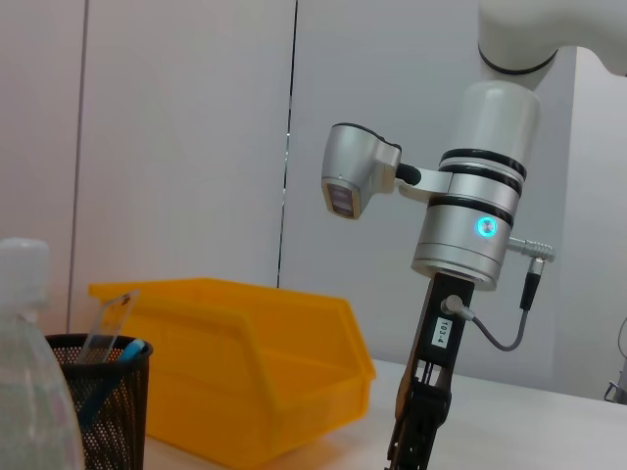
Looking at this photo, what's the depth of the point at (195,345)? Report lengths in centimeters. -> It's roughly 45.9 cm from the lens.
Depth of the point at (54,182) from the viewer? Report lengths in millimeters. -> It's 550 mm away.
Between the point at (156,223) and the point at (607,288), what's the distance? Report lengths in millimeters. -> Close to 1909 mm.
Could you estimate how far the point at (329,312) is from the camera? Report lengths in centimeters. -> Its depth is about 53.6 cm.
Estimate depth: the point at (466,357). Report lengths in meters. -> About 0.828 m.
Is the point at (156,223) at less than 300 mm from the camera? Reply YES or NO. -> NO
